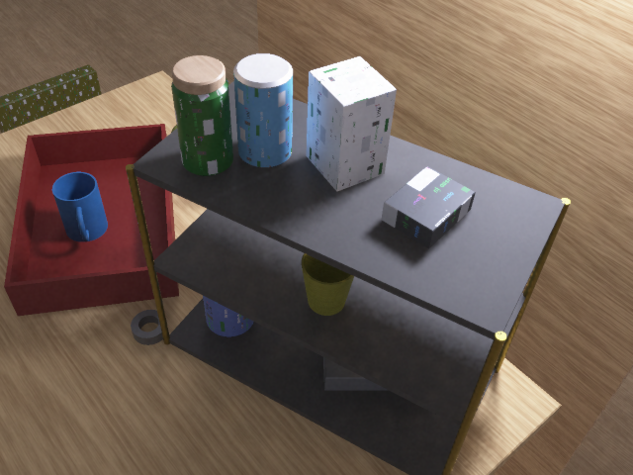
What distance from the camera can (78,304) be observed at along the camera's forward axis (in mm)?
1119

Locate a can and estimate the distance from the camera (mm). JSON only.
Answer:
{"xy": [263, 110], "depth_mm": 762}

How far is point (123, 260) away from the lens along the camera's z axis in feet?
3.929

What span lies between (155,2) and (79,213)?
2887 mm

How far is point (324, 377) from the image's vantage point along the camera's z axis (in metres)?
1.015

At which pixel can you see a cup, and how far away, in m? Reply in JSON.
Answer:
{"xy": [322, 292], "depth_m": 0.854}

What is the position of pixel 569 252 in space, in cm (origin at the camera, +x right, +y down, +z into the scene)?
(47.2, 2.9, 127.4)

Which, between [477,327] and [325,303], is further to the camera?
[325,303]

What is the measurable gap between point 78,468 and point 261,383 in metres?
0.278

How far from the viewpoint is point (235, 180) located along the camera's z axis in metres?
0.812

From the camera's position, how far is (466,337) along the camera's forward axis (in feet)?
2.899

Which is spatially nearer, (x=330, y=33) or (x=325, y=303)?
(x=325, y=303)

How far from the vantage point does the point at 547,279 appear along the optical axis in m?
1.351

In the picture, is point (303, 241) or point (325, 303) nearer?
point (303, 241)

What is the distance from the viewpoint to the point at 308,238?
0.751 meters

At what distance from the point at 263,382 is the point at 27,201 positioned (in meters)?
0.558

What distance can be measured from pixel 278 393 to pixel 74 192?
1.751ft

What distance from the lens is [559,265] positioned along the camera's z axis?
1.309 meters

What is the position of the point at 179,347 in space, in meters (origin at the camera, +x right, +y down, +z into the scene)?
(-0.216, 0.174, 1.078)
